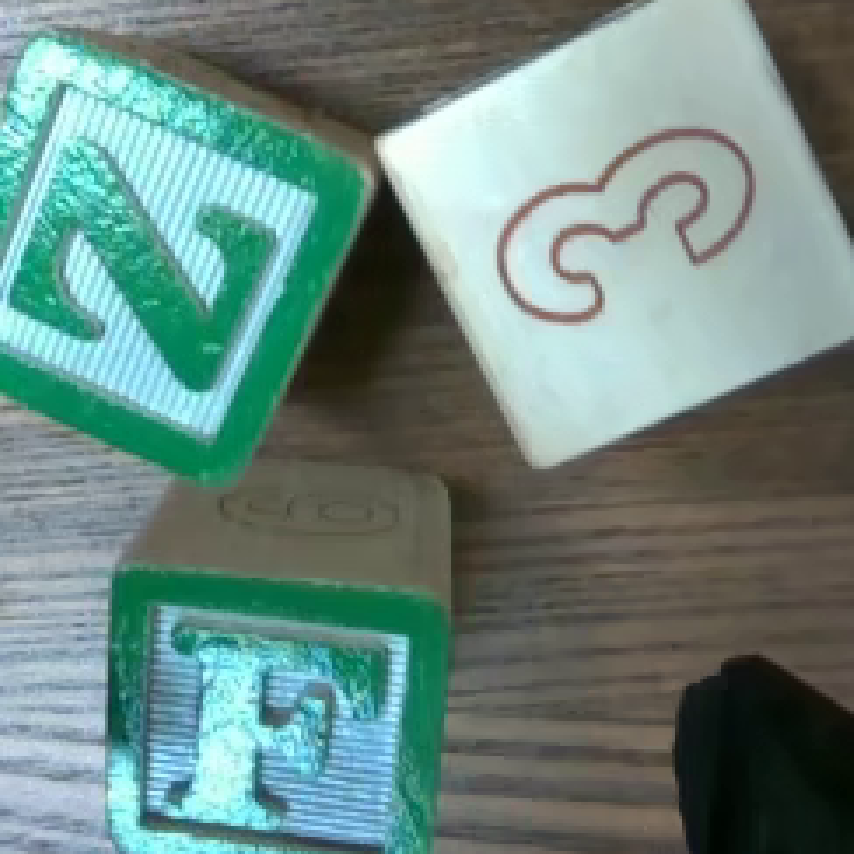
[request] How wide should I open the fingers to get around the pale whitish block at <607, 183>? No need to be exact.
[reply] 1 inch
